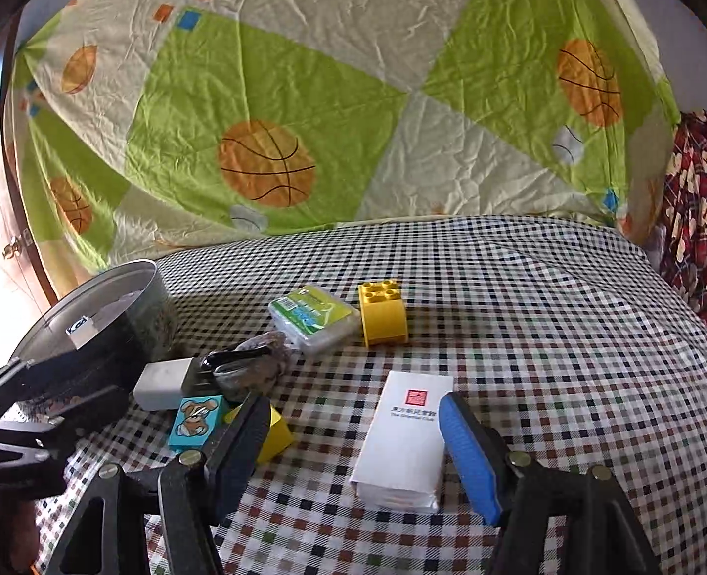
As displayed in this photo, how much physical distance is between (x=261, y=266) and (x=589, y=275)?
436 mm

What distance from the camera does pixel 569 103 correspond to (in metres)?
0.322

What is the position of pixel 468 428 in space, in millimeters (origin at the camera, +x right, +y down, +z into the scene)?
(37, 45, 85)

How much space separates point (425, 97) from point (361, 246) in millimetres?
244

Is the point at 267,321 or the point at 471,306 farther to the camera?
the point at 267,321

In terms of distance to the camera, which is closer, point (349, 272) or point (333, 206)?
point (349, 272)

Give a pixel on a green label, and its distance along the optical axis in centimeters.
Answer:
[313,318], 24.0 centimeters

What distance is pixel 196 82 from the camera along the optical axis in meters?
0.358

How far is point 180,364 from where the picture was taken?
191mm

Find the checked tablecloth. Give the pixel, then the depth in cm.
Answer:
(573, 372), 17.7 cm

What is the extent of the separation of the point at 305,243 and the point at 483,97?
1.175 feet

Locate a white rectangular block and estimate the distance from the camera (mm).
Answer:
(162, 382), 175 mm

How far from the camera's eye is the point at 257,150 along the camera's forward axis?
428 millimetres

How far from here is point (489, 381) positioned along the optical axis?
7.42 inches

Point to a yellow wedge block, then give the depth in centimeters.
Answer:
[279,434], 15.8 centimeters

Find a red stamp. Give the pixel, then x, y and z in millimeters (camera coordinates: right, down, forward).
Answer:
(418, 398), at (36, 60, 156)

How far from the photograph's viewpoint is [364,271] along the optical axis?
1.172ft

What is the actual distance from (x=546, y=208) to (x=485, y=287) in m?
0.252

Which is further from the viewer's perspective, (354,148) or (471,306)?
(354,148)

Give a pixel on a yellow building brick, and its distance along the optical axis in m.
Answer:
[382, 313], 0.219 m

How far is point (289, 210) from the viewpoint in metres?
0.490

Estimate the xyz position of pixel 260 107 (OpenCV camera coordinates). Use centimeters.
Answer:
(-13.8, -27.6, 38.8)

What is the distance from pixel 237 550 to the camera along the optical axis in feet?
0.342
